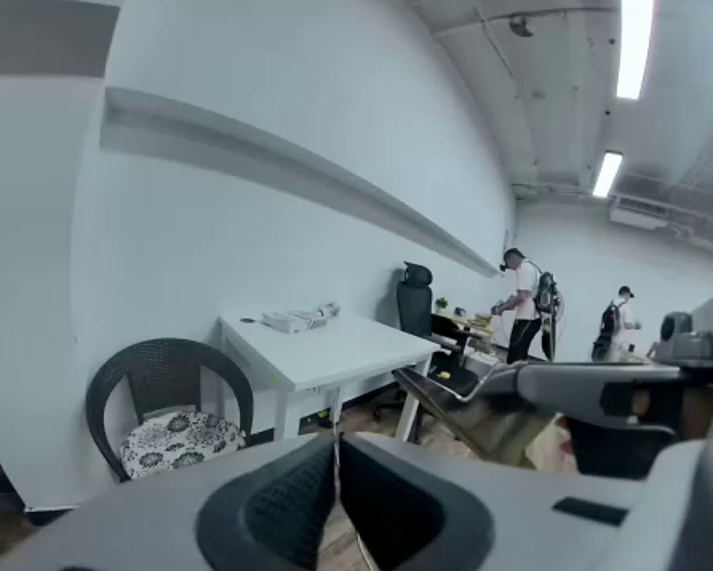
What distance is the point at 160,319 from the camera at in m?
The camera depth at the point at 160,319 is 0.72 m.
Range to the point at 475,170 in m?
The point at 475,170 has a depth from the camera of 2.50 m.
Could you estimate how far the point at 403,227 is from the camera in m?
Measured from the camera, the point at 403,227 is 1.83 m away.
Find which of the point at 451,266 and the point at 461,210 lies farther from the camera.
Of the two, the point at 451,266 and the point at 461,210, the farther is the point at 451,266.
